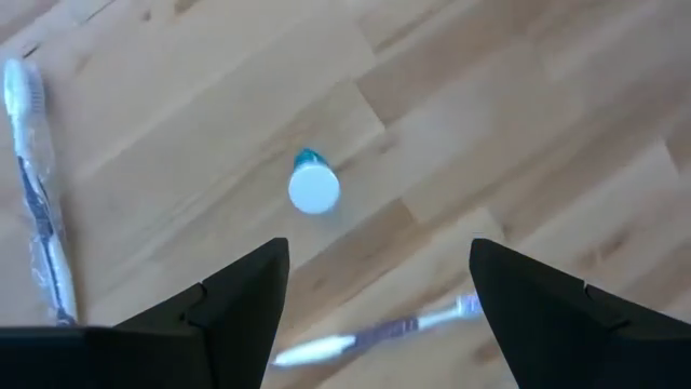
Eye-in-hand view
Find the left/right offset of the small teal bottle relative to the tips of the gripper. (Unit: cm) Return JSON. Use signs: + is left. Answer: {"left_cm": 2.5}
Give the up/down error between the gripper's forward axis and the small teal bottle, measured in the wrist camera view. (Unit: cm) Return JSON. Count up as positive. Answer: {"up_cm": 0.6}
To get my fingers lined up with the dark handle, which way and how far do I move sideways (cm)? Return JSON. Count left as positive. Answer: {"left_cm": 20.7}
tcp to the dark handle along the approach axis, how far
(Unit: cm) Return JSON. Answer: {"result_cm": 10.8}
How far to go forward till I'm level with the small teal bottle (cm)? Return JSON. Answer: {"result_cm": 5.1}
